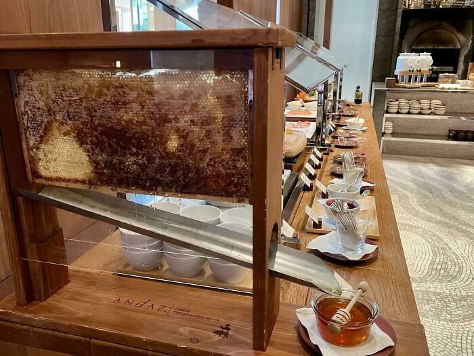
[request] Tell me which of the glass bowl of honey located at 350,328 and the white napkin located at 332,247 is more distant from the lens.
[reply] the white napkin
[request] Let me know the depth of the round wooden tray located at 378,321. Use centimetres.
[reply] 108.2 cm from the camera.
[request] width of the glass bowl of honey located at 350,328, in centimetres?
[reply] Just about 10.2 cm.
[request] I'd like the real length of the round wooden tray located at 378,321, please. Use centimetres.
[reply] Approximately 16.5 cm.
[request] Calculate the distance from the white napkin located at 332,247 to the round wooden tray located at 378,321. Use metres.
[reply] Best guess: 0.318 m.
